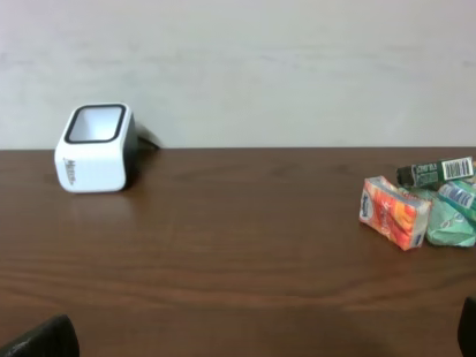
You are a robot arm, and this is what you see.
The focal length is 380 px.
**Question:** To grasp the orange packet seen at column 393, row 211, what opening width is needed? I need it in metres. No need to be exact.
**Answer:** 0.07

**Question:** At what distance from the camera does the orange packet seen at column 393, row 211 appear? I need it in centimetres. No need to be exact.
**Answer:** 37

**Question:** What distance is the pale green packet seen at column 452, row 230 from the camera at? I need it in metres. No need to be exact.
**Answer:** 0.37

